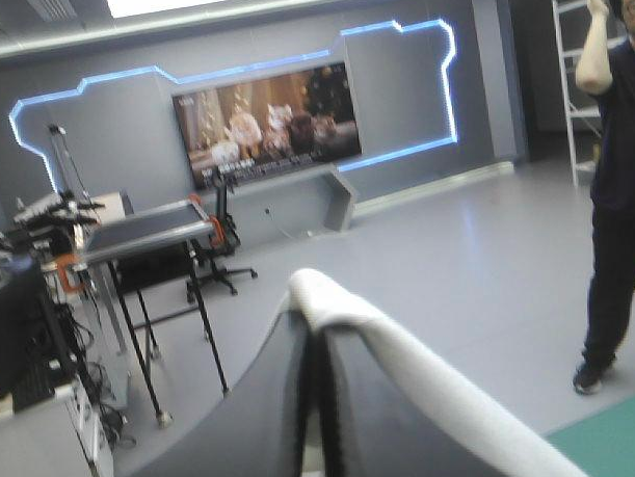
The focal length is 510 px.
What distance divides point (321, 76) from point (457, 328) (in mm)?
2962

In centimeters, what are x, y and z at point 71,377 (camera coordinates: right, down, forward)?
(-103.4, 58.3, 220.3)

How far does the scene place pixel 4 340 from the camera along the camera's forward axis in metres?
1.827

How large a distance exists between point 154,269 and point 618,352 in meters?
2.343

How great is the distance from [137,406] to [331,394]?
344.8 centimetres

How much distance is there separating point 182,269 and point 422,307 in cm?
158.3

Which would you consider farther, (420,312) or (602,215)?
(420,312)

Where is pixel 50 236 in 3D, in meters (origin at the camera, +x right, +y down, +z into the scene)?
(-1.242, -0.011, 2.403)

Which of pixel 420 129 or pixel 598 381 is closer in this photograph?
pixel 598 381

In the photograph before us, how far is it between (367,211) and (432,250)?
1453mm

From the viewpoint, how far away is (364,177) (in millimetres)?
5472

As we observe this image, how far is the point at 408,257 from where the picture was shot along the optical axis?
431.9 cm

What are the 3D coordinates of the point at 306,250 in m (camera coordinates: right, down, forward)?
(-0.113, 0.122, 5.073)

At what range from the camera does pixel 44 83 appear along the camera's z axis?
4315 mm

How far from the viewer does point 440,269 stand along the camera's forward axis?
3.913 m

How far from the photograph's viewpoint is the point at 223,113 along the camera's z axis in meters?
4.785

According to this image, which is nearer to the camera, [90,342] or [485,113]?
[90,342]

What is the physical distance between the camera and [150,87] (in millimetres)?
4583

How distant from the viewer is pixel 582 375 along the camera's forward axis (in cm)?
226.8

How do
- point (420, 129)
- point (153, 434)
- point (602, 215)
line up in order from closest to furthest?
point (602, 215)
point (153, 434)
point (420, 129)

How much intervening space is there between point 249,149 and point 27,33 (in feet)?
6.694

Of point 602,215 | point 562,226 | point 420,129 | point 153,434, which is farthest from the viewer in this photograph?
point 420,129

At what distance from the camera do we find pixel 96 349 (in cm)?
322.3
